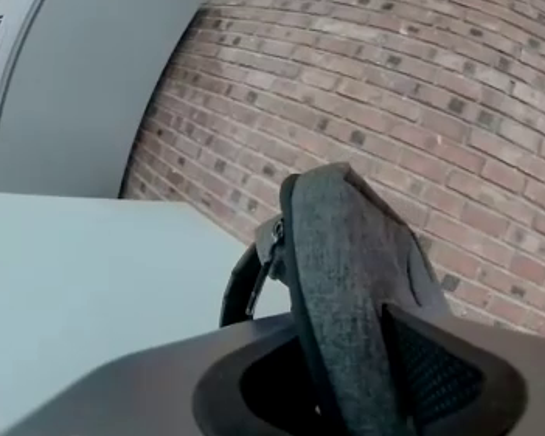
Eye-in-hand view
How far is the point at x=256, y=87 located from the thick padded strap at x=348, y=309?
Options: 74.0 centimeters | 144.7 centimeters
74.0 centimeters
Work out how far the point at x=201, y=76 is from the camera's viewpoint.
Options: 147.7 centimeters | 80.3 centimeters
80.3 centimeters
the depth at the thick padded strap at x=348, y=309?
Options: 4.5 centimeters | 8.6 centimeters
8.6 centimeters
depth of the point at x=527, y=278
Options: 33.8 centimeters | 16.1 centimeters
33.8 centimeters
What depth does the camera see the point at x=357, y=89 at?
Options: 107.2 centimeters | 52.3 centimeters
52.3 centimeters
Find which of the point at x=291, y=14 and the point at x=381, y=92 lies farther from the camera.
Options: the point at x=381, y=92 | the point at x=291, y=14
the point at x=291, y=14
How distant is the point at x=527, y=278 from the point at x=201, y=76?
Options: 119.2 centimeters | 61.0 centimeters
119.2 centimeters
